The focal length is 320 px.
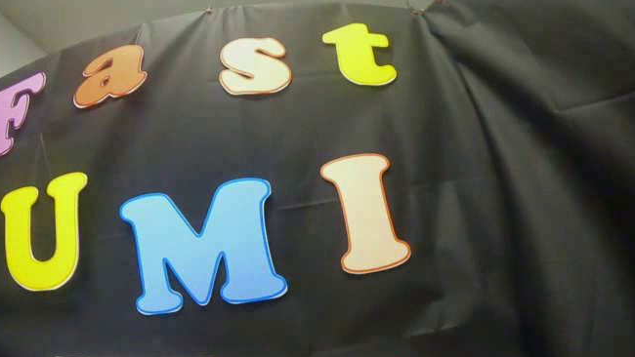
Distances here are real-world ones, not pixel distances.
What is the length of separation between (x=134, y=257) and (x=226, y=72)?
0.559m

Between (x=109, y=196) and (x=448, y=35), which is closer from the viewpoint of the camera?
(x=109, y=196)

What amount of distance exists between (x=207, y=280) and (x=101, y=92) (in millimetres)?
630

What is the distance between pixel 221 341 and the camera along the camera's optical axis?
0.556 meters

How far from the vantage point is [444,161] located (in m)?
0.749

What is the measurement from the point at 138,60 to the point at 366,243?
814 mm

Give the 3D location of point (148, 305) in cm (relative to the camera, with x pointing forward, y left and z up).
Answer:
(55.5, 37.2, -29.9)

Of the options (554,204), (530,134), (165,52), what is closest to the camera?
(554,204)

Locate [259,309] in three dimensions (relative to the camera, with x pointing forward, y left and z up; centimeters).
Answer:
(59.5, 12.3, -31.1)

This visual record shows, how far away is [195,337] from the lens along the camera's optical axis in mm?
551

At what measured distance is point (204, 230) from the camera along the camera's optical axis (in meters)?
0.629

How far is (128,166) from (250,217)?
325mm

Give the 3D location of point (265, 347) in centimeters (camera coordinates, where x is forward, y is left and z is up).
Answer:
(56.3, 11.1, -40.3)

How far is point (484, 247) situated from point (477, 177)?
19.6 cm

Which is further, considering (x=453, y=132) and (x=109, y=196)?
(x=453, y=132)

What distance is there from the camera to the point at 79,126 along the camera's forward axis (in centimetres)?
62.0

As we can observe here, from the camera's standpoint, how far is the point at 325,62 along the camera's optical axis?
0.816m

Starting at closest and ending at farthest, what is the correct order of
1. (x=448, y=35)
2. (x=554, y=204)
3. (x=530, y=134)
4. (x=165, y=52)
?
(x=554, y=204)
(x=530, y=134)
(x=165, y=52)
(x=448, y=35)

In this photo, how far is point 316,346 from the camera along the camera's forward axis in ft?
1.888

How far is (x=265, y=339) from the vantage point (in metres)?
0.571

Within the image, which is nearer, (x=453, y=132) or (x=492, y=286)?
(x=492, y=286)

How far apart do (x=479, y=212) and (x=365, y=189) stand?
0.942 ft

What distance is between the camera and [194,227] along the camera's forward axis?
24.71 inches
